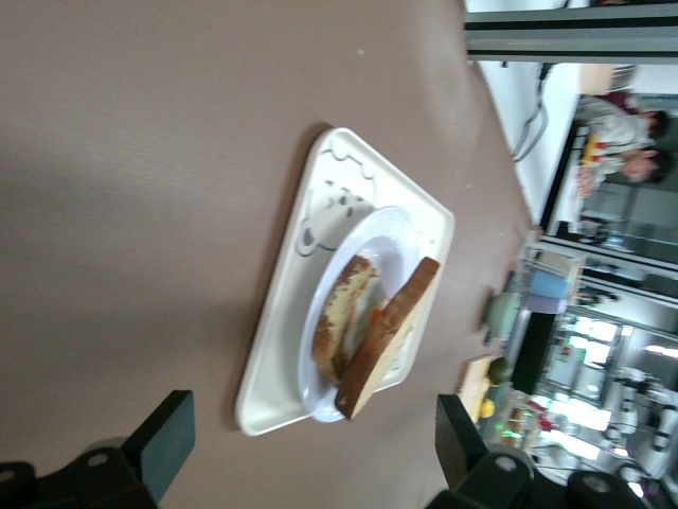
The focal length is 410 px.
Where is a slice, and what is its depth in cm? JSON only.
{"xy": [375, 355], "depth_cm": 30.9}
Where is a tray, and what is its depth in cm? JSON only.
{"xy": [350, 180], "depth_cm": 38.0}
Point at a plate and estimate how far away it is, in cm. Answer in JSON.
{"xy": [385, 238], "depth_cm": 41.7}
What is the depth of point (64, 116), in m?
0.180
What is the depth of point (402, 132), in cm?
44.3
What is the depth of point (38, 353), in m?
0.196
